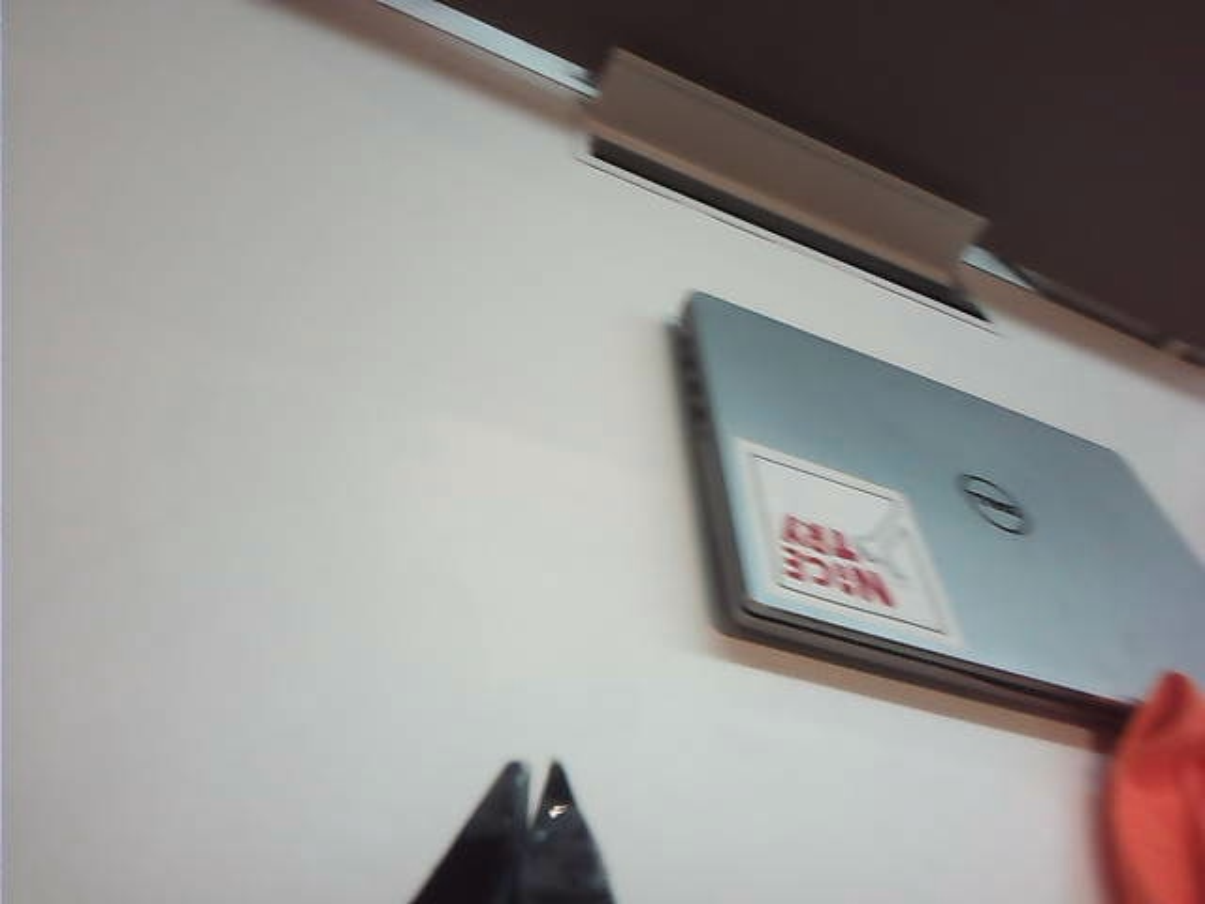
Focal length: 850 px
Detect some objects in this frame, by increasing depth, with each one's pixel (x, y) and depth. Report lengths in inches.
- red cloth: [1156, 780], 13.2 in
- silver laptop: [867, 511], 14.8 in

